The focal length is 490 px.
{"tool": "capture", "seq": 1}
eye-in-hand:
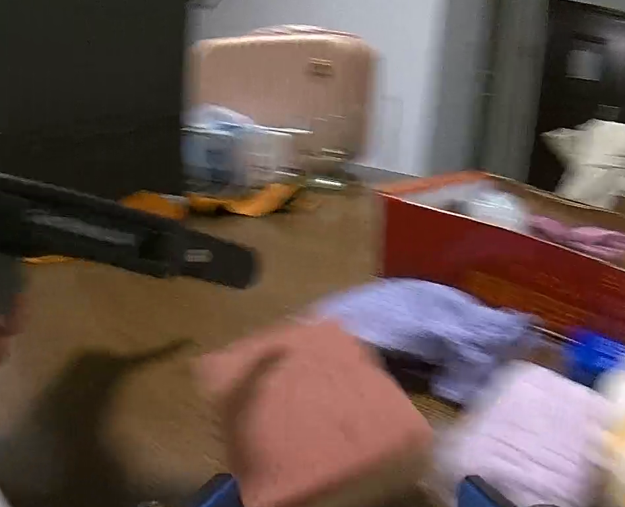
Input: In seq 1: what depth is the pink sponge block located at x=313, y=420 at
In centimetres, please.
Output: 15.1
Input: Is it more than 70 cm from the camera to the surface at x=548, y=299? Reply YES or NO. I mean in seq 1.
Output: NO
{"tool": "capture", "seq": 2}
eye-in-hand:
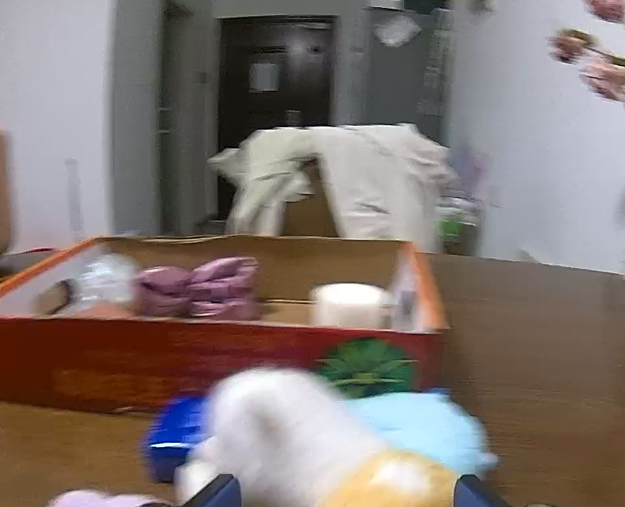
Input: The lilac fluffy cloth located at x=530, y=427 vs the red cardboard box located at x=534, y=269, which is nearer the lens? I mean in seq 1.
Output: lilac fluffy cloth
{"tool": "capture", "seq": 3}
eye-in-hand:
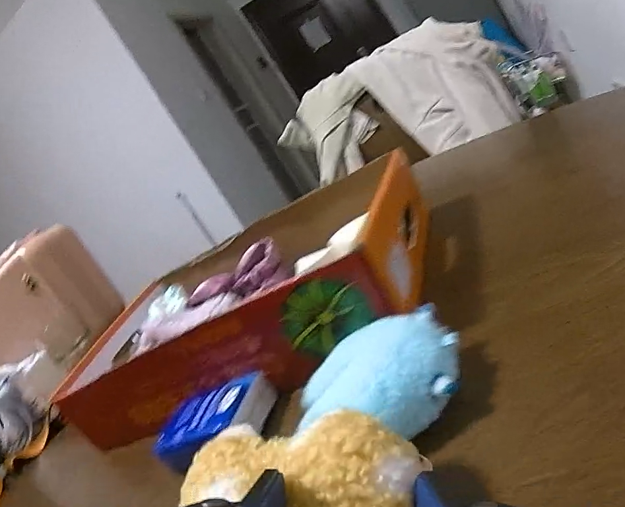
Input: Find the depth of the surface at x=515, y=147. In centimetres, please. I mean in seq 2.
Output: 165.0
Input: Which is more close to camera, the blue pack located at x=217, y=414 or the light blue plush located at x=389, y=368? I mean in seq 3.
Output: light blue plush
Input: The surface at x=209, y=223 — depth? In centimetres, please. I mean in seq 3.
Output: 307.8
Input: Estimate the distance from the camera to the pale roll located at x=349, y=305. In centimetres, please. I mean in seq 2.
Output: 40.3
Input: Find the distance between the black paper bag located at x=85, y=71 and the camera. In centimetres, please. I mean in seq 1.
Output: 46.8
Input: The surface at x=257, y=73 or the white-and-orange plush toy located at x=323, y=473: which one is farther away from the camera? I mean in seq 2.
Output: surface at x=257, y=73
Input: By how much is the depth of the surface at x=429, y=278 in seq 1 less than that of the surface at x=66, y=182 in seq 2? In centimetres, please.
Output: 234.4
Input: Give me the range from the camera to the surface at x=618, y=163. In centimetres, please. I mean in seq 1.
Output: 104.7
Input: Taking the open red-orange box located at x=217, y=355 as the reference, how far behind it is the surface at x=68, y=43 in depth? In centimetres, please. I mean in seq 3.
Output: 239.6
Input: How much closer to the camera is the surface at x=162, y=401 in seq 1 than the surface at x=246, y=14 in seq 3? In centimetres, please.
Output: 425.6
